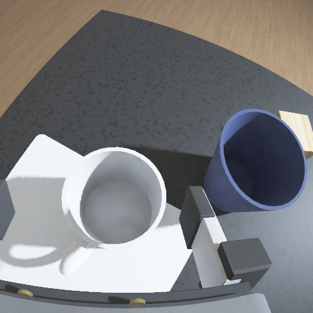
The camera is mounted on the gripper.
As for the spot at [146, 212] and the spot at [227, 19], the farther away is the spot at [227, 19].
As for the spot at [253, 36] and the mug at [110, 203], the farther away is the spot at [253, 36].
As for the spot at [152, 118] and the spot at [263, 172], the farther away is the spot at [152, 118].
